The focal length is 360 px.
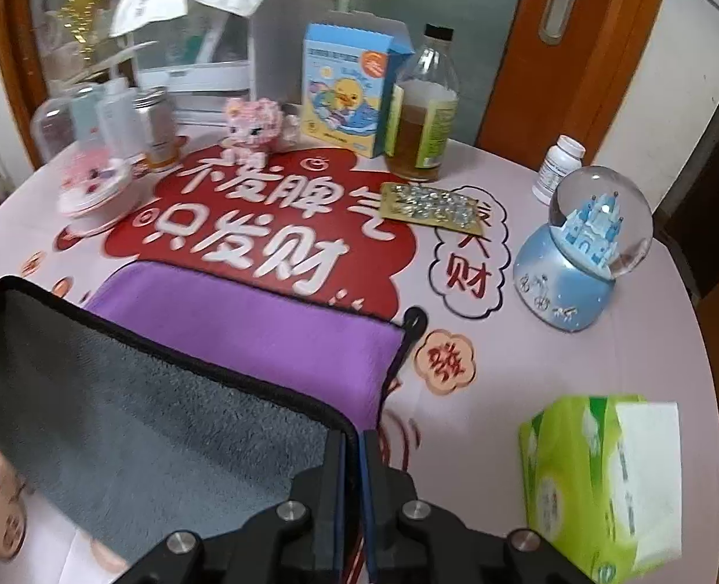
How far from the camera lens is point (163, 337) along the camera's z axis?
25.0 centimetres

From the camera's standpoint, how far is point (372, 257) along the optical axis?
1.096ft

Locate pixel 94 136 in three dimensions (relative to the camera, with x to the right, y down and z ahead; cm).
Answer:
(-27.8, -18.2, 27.6)

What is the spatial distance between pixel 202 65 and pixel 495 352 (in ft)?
1.714

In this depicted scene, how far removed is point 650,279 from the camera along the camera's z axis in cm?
40.1

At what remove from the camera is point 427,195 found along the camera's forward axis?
0.400 metres

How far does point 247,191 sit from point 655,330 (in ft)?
1.735

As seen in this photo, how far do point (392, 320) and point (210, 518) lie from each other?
0.669 ft

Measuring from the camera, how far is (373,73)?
366 millimetres

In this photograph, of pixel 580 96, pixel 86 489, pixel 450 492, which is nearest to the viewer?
pixel 86 489

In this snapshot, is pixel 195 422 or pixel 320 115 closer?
pixel 195 422

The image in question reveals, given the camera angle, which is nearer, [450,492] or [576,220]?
[450,492]

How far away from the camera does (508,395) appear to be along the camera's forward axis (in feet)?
0.846

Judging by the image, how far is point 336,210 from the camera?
0.373 metres

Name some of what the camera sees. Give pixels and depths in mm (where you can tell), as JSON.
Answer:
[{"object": "blister pack", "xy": [431, 204], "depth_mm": 388}, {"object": "green tissue box", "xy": [605, 482], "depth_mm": 153}, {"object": "towel", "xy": [257, 326], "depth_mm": 266}, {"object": "snow globe", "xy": [581, 256], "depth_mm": 263}, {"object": "pill bottle", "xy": [558, 169]}]

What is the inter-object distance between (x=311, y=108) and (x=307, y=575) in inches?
20.01

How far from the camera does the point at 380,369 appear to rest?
249 millimetres

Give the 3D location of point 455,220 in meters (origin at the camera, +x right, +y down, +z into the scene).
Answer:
(0.106, -0.081, 0.381)
